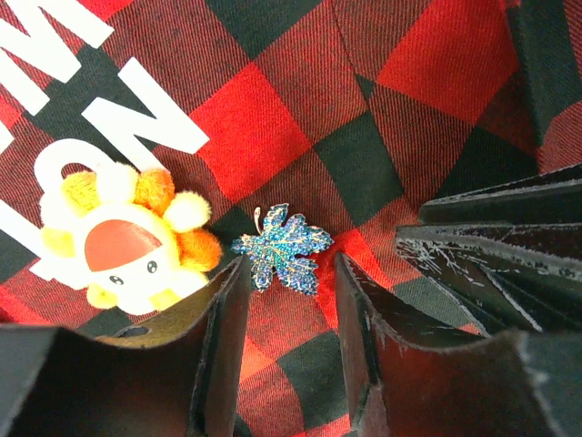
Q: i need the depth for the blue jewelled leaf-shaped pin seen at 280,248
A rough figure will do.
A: 14 centimeters
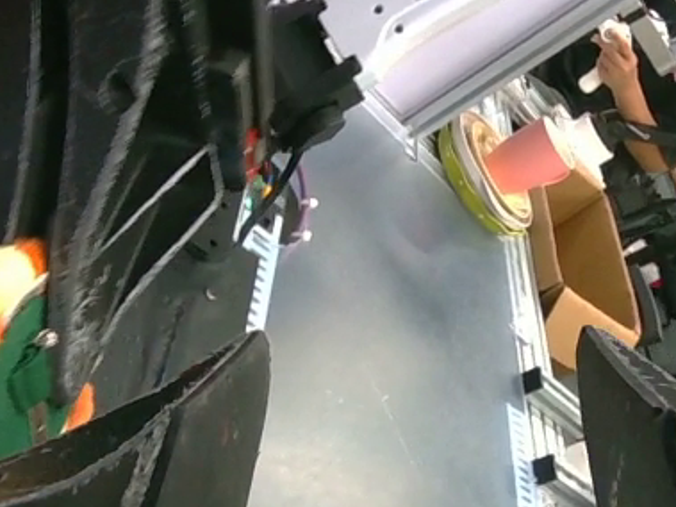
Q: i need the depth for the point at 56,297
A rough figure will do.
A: 18 centimeters
